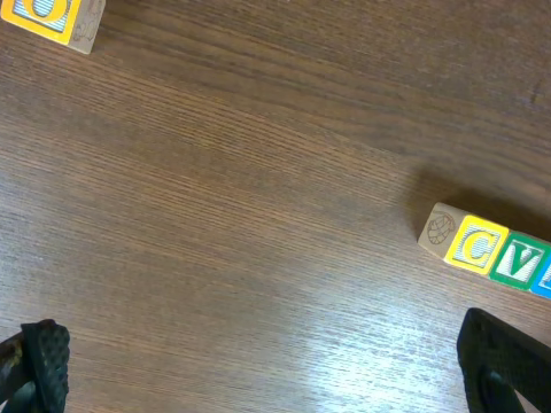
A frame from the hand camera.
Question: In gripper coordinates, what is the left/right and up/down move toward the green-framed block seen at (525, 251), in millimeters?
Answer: The alignment correction needed for the green-framed block seen at (525, 251) in gripper coordinates is 157 millimeters to the right and 43 millimeters down.

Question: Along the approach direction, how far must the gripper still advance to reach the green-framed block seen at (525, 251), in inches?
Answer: About 4.2 inches, forward only.

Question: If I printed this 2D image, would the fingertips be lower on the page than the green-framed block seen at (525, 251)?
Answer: Yes.

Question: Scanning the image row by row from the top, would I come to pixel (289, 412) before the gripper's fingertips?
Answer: No.

